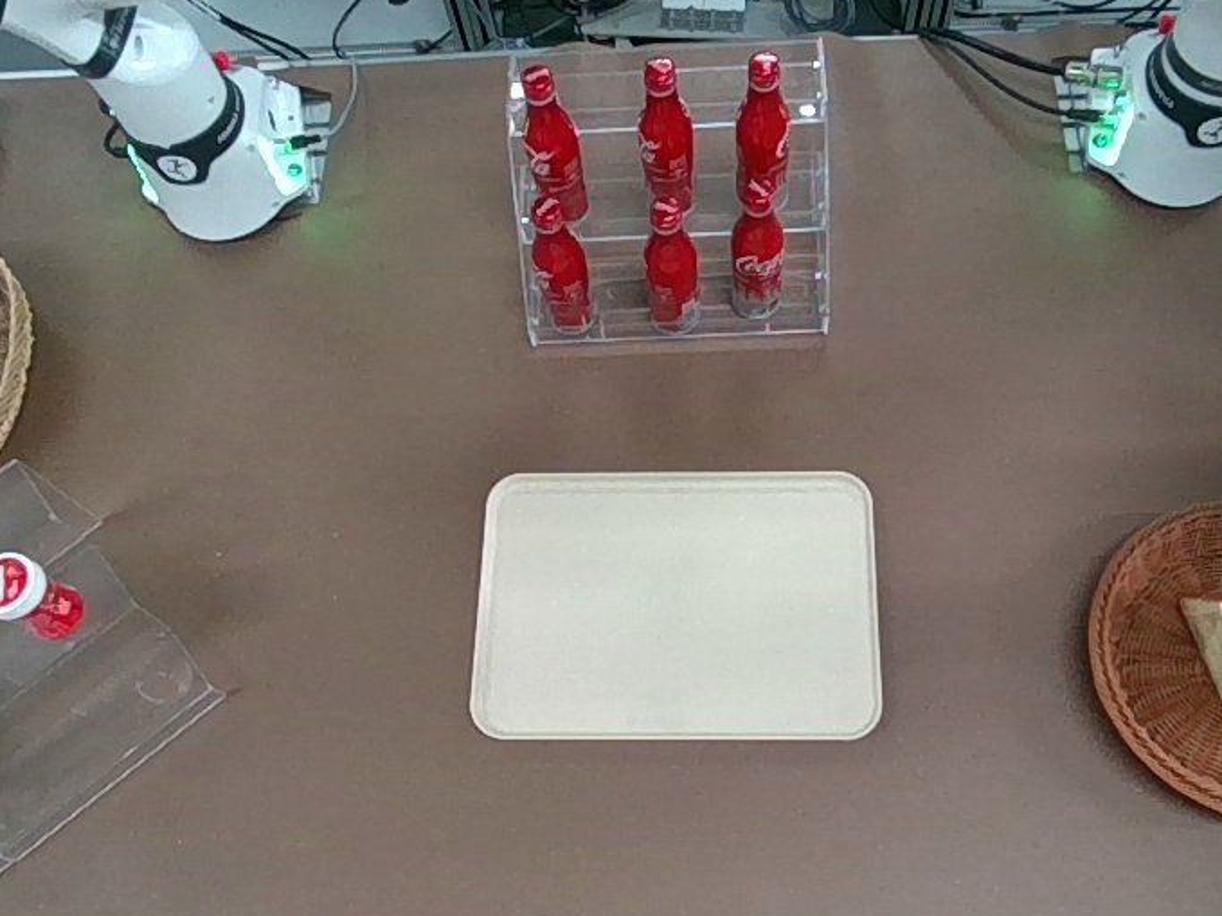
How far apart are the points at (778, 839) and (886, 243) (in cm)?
63.3
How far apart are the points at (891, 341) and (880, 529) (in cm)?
21.4
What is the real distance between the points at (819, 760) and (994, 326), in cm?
48.8
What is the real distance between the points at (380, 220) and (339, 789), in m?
0.624
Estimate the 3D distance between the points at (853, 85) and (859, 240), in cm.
20.4
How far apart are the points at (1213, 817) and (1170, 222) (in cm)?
62.5
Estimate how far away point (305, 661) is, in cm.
111.7
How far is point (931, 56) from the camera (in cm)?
135.7
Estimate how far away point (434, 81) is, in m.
1.385
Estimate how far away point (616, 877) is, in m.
1.030
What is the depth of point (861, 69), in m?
1.344
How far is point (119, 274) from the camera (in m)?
1.298
